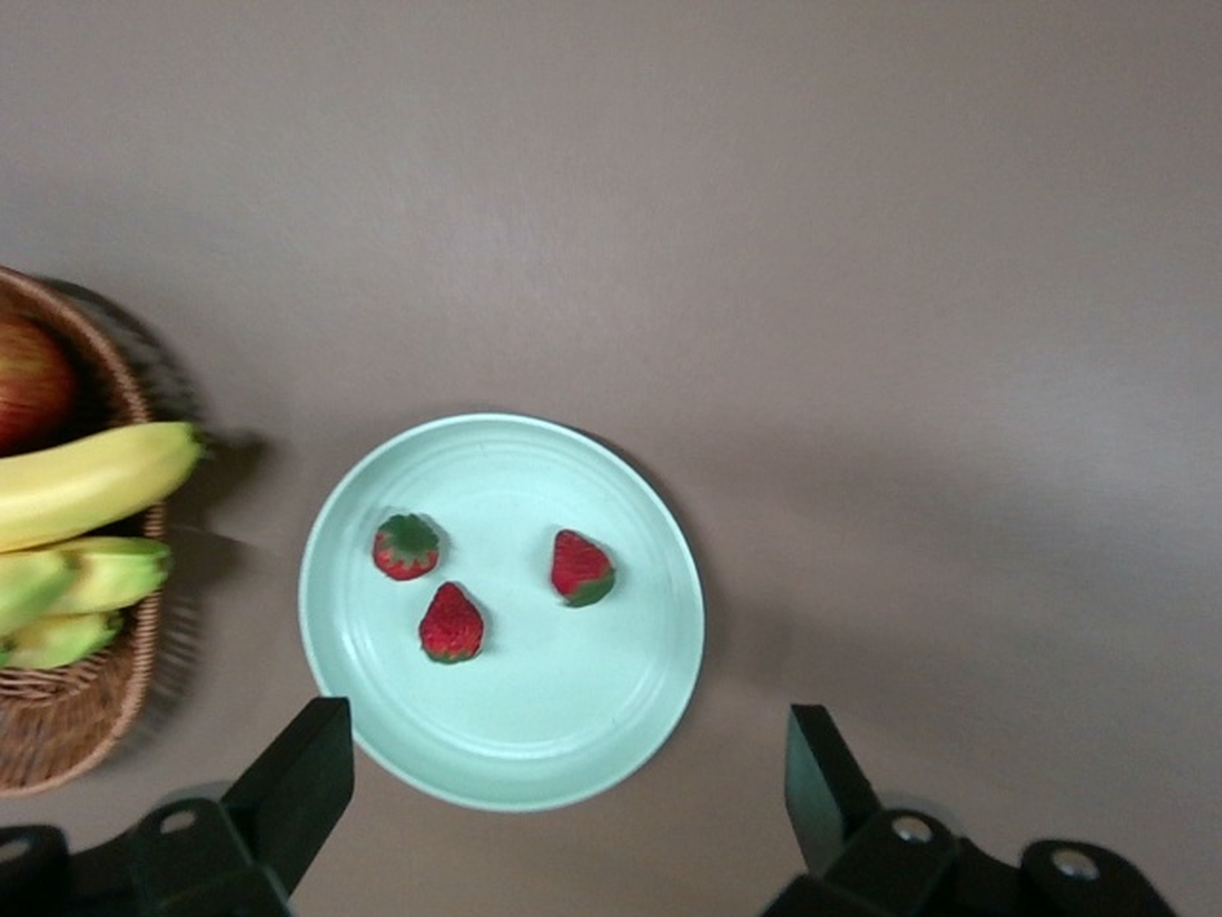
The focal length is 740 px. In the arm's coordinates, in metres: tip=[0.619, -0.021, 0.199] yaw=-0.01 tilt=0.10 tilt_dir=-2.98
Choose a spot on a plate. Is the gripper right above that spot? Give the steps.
Plate: at (573, 761)
Spot straight below the gripper: (636, 551)
Error right in the image ≈ -0.033 m
Error up in the image ≈ -0.107 m
Image right, in the arm's axes = (cos(yaw), sin(yaw)) = (cos(-0.01), sin(-0.01)) = (1.000, -0.010)
Image up, in the arm's axes = (-sin(yaw), cos(yaw)) = (0.010, 1.000)
Move = error right · image right + error up · image up = -0.033 · (1.000, -0.010) + (-0.107) · (0.010, 1.000) = (-0.034, -0.107) m
Target = tip + move = (0.619, -0.021) + (-0.034, -0.107) = (0.585, -0.128) m
Distance to move = √((-0.034)² + (-0.107)²) = 0.112 m
Lined up (within 0.02 m)? 0.112 ≥ 0.02, so no
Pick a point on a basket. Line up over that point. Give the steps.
Basket: at (77, 747)
Spot straight below the gripper: (636, 551)
Error right in the image ≈ -0.298 m
Error up in the image ≈ -0.105 m
Image right, in the arm's axes = (cos(yaw), sin(yaw)) = (cos(-0.01), sin(-0.01)) = (1.000, -0.010)
Image up, in the arm's axes = (-sin(yaw), cos(yaw)) = (0.010, 1.000)
Move = error right · image right + error up · image up = -0.298 · (1.000, -0.010) + (-0.105) · (0.010, 1.000) = (-0.299, -0.102) m
Target = tip + move = (0.619, -0.021) + (-0.299, -0.102) = (0.320, -0.123) m
Distance to move = √((-0.299)² + (-0.102)²) = 0.316 m
Lined up before moving (within 0.02 m)? 0.316 ≥ 0.02, so no
